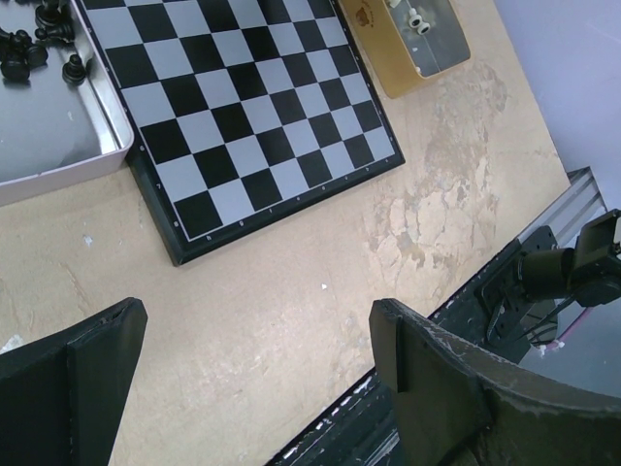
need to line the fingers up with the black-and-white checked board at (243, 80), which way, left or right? left
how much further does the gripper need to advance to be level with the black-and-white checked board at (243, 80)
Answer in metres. about 0.274 m
